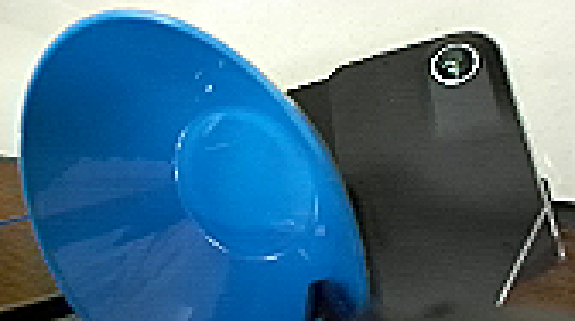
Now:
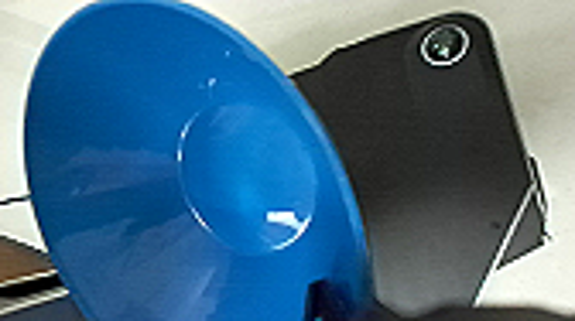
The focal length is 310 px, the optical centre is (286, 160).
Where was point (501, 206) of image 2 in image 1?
[513, 227]
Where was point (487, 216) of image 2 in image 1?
[499, 237]
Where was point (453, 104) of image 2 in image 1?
[463, 122]
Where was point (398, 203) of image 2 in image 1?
[408, 221]
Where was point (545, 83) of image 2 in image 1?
[556, 101]
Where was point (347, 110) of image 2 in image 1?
[356, 127]
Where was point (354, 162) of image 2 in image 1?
[363, 178]
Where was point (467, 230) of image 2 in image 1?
[478, 251]
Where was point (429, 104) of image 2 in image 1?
[439, 121]
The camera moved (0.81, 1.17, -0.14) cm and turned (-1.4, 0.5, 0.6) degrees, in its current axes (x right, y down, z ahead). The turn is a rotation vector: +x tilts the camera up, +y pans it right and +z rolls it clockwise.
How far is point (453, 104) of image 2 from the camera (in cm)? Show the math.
Same point in image 1: (463, 122)
Lens distortion: small
Corrected for the turn = (463, 122) rotated by (1.4, -0.5, -0.6) degrees = (460, 113)
Parallax in y = 113 - 104 = 9 px, too small to triangulate
Depth ≈ 38.6 cm
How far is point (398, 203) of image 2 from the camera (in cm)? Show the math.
Same point in image 1: (408, 221)
Lens distortion: small
Corrected for the turn = (408, 221) rotated by (1.4, -0.5, -0.6) degrees = (405, 212)
Parallax in y = 212 - 203 = 9 px, too small to triangulate
Depth ≈ 39.8 cm
